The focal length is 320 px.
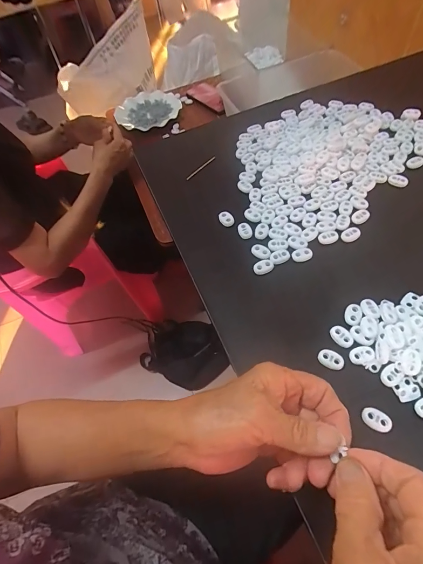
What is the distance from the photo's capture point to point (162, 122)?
0.909 metres

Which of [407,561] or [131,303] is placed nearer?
[407,561]

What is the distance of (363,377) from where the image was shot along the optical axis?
28.6 cm

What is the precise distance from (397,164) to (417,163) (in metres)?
0.026

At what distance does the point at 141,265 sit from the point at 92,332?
1.037 ft

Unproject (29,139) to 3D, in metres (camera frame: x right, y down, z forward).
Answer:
(-0.527, -0.411, 0.927)

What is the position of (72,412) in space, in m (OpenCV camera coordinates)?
(-0.123, 0.116, 0.285)

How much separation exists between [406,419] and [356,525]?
133 mm

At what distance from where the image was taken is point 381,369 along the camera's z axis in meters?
0.283

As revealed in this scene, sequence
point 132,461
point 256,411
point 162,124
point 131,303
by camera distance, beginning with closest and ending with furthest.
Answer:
point 256,411 < point 132,461 < point 162,124 < point 131,303

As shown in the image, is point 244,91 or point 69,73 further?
point 69,73

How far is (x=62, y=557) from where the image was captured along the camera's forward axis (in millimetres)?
228

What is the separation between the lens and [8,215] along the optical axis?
24.77 inches

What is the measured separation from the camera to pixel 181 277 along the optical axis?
1.426m

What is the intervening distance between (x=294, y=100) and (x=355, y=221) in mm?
259

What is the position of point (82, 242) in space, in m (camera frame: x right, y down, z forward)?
(-0.285, -0.088, 0.711)

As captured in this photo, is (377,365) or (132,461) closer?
(132,461)

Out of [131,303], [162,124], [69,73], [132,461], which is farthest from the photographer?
[69,73]

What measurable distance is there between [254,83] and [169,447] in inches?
31.21

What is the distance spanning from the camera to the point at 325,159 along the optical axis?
415 millimetres

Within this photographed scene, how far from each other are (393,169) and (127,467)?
1.464 feet

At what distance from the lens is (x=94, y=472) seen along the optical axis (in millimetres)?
266

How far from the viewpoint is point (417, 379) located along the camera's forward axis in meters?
0.273
